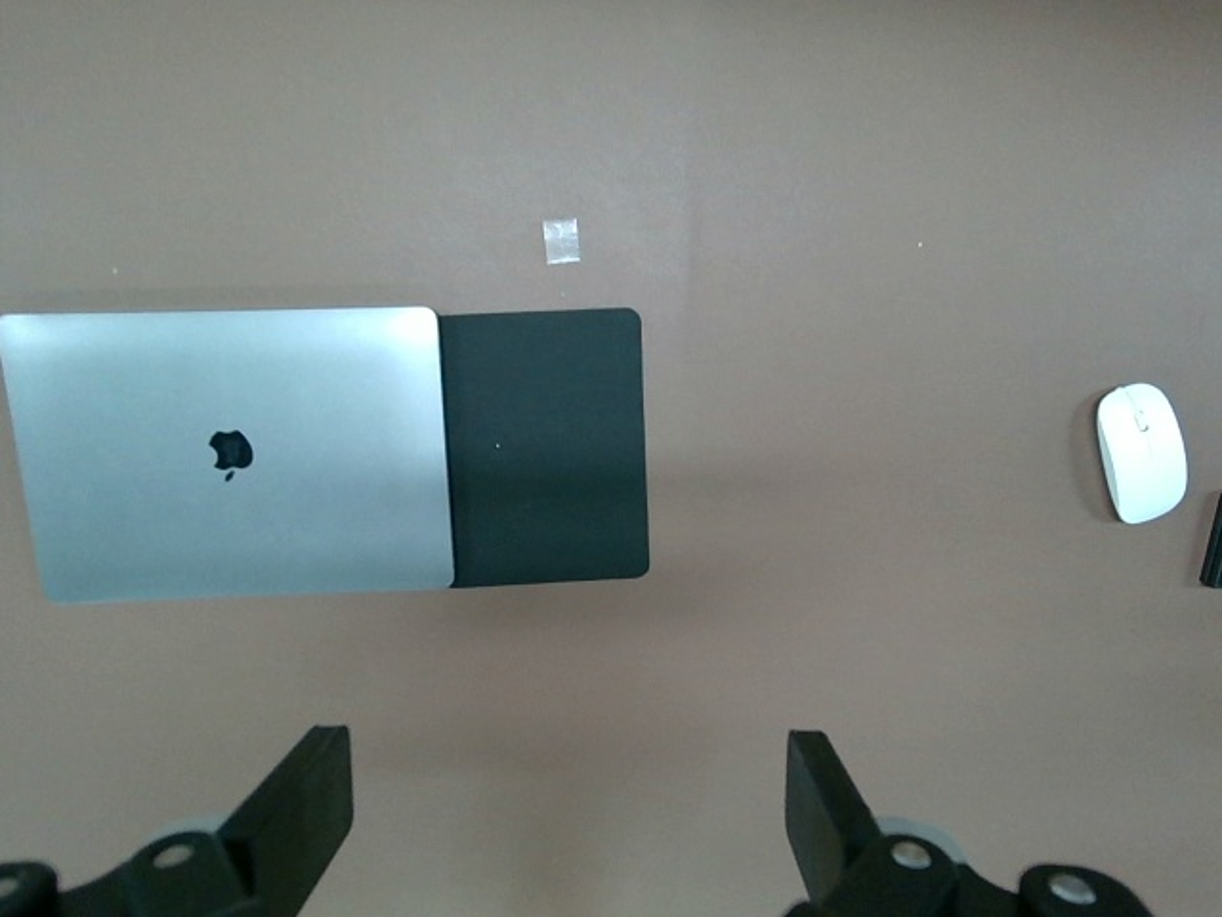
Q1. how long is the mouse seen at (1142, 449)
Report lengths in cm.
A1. 11.3 cm

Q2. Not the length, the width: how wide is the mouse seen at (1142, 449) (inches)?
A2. 2.5 in

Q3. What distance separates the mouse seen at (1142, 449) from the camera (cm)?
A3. 57.0 cm

